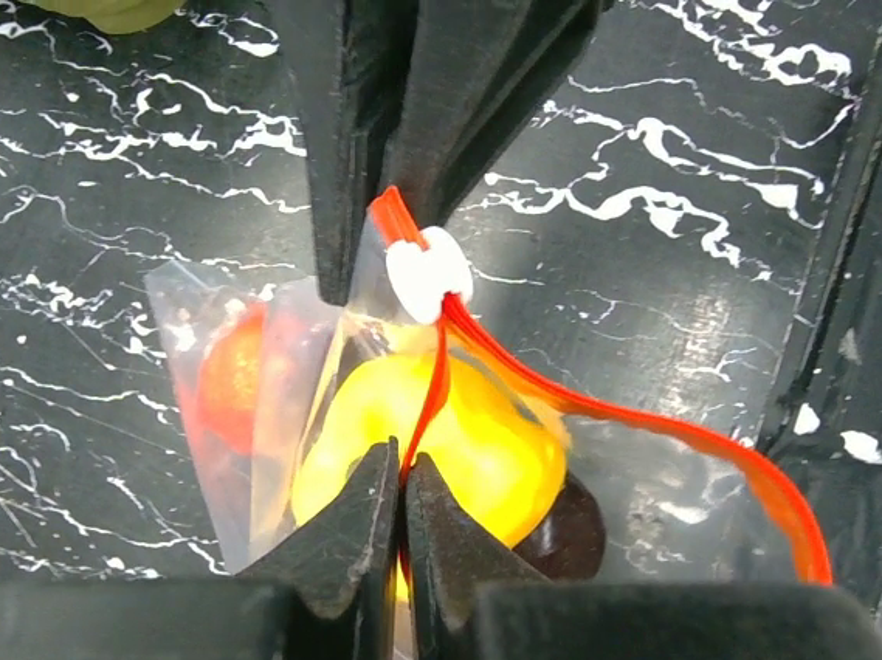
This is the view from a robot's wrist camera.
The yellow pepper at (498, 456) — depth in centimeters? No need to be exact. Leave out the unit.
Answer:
19
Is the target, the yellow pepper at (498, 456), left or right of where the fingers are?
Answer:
right
